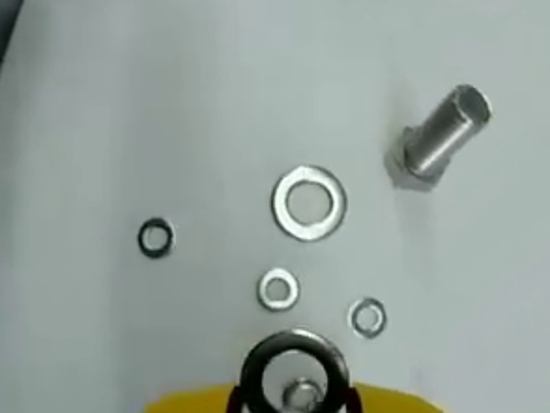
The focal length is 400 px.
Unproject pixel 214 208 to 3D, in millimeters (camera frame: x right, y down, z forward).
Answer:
(-29, 1, 188)

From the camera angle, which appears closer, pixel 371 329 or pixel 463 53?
pixel 371 329

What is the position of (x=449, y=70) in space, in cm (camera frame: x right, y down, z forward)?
(10.5, -8.3, 21.3)

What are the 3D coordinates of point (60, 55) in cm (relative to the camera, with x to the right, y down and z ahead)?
(-13.2, -9.4, 20.8)

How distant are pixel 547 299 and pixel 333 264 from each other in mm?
129

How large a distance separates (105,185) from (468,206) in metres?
0.188

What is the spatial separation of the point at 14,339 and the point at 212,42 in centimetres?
19.7

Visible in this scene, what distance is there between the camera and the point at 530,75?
217 millimetres

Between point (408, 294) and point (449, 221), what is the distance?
0.044 m

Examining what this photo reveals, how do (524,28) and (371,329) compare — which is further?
(524,28)

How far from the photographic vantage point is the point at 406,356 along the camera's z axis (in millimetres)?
174

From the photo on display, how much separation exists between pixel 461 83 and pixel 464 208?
78 millimetres

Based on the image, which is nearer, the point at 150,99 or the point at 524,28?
the point at 150,99

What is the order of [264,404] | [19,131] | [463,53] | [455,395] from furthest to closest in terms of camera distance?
1. [463,53]
2. [19,131]
3. [455,395]
4. [264,404]

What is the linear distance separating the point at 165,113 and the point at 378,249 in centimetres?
12.9

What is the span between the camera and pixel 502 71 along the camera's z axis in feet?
0.708

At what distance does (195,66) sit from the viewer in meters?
0.207

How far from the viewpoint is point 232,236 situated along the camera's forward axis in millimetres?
185

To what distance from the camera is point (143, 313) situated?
17.5 cm

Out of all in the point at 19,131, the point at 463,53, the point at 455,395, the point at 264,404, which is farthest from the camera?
the point at 463,53

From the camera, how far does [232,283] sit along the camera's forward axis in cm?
18.0

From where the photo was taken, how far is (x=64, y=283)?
0.579 feet

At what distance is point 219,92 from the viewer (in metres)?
0.203
